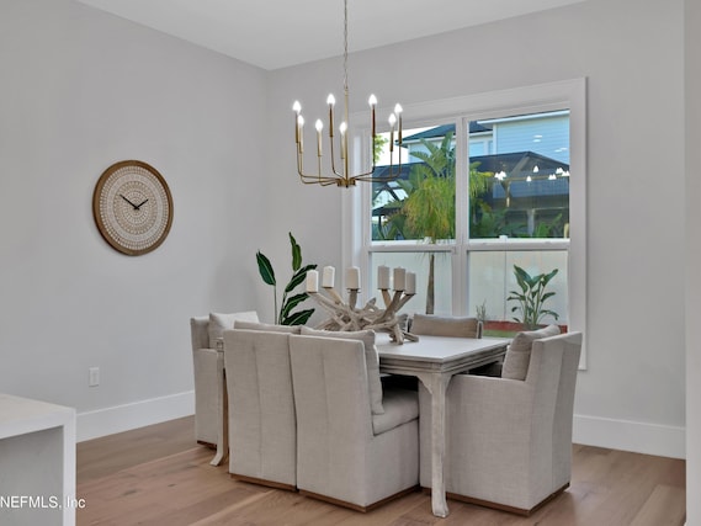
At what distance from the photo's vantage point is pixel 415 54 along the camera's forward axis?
4938 mm

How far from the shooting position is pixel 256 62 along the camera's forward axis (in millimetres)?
5517

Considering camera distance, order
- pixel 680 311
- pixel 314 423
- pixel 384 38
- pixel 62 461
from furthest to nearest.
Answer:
1. pixel 384 38
2. pixel 680 311
3. pixel 314 423
4. pixel 62 461

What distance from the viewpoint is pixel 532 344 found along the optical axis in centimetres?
298

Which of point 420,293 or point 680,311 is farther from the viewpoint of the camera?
point 420,293

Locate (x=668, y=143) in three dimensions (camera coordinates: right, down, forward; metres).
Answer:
(1.89, -0.71, 3.96)

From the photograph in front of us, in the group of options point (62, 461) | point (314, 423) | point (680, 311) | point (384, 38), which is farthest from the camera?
point (384, 38)

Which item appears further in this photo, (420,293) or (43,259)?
(420,293)

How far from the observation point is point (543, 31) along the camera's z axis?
14.4ft

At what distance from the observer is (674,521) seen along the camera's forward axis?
2.95m

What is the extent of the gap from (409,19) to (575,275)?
6.74ft

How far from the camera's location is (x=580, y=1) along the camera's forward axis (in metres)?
4.23

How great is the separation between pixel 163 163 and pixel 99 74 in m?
0.75

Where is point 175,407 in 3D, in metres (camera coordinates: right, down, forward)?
(-1.30, 1.07, 4.90)

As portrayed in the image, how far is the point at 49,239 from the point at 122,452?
1373 mm

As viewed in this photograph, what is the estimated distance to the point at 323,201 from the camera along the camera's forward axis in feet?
17.9

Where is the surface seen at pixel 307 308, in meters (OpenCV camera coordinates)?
(-0.36, 0.38, 5.53)

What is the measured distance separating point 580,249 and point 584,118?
2.73ft

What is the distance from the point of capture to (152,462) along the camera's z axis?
149 inches

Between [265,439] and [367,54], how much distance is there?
10.4 feet

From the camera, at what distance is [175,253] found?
4.91 metres

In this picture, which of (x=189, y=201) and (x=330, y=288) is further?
(x=189, y=201)

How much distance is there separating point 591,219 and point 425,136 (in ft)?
4.64
